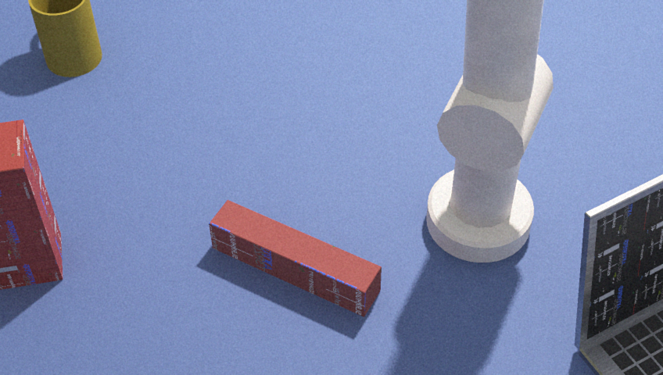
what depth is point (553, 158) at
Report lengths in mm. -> around 1299 mm
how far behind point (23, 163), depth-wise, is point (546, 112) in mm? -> around 296 mm
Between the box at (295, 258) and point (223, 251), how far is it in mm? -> around 101 mm
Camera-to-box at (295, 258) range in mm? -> around 1151 mm
